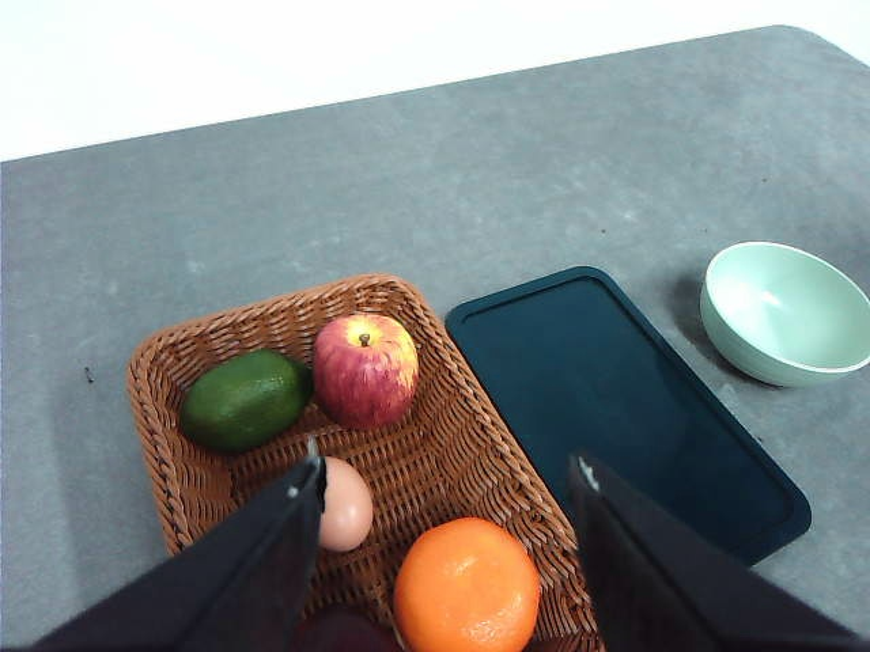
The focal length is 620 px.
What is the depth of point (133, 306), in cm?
50.1
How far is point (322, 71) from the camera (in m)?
0.692
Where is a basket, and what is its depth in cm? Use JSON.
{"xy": [409, 306], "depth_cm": 45.0}
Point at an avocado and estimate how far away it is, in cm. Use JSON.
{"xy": [246, 400], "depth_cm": 38.4}
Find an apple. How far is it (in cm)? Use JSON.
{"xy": [364, 371], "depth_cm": 38.6}
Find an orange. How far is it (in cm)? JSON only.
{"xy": [465, 588], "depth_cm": 31.5}
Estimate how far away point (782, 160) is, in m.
0.739
